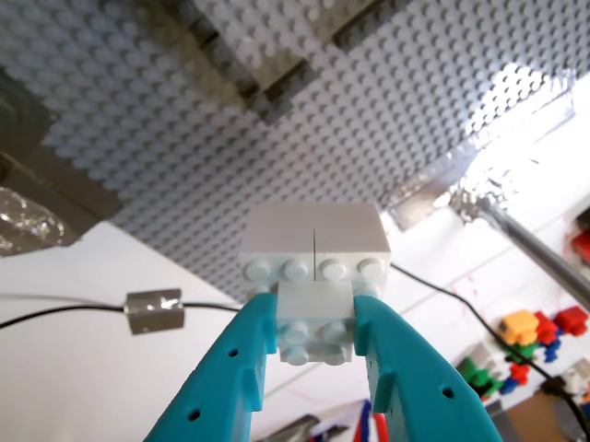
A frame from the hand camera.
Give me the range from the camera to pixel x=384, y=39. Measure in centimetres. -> The depth is 16.4 centimetres.
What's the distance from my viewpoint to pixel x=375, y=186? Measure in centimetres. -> 22.4 centimetres or so.
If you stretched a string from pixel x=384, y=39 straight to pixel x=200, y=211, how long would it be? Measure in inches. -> It's about 5.1 inches.
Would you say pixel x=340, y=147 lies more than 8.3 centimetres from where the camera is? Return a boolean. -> True
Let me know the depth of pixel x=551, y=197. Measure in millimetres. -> That's 288 millimetres.
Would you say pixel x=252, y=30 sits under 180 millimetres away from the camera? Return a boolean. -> True
